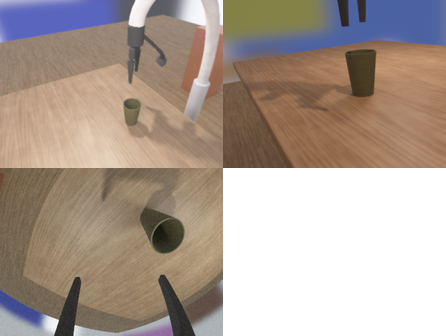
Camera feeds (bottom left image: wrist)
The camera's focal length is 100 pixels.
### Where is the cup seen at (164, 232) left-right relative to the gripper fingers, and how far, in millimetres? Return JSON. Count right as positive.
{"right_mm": 125}

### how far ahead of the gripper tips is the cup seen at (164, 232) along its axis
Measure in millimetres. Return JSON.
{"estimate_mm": 133}

